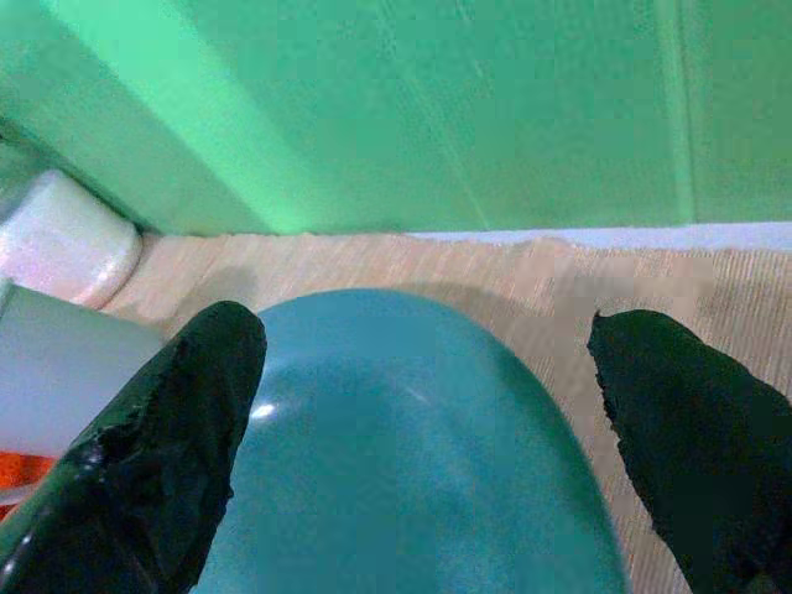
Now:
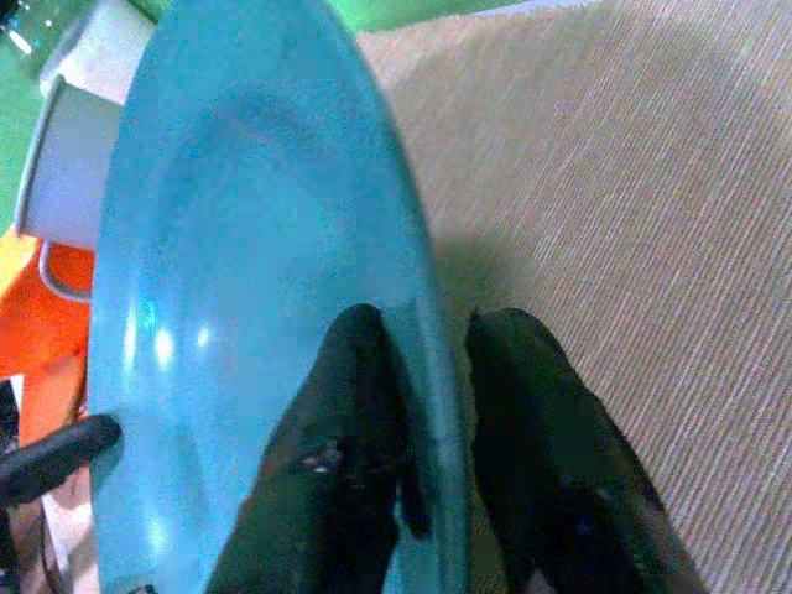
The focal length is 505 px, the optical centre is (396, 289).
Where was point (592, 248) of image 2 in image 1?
hidden
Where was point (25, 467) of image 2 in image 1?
out of view
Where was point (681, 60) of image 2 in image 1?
[577, 305]
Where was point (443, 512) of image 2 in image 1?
moved
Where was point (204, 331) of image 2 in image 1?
hidden
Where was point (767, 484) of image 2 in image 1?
out of view
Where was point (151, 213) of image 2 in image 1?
hidden
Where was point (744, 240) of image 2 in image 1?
hidden
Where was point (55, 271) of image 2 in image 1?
out of view
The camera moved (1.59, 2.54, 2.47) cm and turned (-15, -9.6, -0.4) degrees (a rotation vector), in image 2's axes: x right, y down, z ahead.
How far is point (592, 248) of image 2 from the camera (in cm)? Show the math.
Match in image 1: hidden, so can't triangulate
Estimated depth ≈ 13.8 cm
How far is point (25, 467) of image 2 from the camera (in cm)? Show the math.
Match in image 1: out of view, so can't triangulate
Estimated depth ≈ 20.5 cm
